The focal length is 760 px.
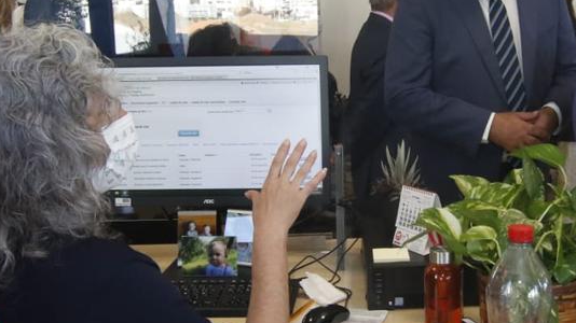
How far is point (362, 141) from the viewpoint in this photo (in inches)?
146

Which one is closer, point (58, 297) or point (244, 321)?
point (58, 297)

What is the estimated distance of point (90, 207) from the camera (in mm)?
1176

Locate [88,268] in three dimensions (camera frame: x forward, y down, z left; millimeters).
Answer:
(1106, 150, 273)

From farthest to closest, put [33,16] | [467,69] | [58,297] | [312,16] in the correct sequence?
[312,16]
[33,16]
[467,69]
[58,297]

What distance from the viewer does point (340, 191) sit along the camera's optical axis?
1.99 m

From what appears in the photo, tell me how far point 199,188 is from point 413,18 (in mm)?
836

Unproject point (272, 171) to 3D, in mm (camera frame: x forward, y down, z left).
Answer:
(1440, 20, 26)

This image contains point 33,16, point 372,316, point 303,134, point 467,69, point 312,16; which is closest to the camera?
point 372,316

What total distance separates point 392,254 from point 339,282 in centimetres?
21

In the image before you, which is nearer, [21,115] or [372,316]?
[21,115]

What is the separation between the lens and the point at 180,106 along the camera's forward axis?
1.90m

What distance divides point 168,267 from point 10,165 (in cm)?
80

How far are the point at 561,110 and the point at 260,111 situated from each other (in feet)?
3.02

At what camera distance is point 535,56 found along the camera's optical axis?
7.31 feet

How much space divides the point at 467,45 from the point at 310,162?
0.97 meters

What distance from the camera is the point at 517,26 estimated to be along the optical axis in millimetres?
2251

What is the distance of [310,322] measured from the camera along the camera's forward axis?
1.52m

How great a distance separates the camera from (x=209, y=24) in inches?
241

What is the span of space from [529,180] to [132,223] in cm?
125

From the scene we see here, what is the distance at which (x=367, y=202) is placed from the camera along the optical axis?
1.86 metres

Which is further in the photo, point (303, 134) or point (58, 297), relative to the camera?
point (303, 134)

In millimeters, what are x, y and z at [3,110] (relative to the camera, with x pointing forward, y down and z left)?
(1126, -70, 389)
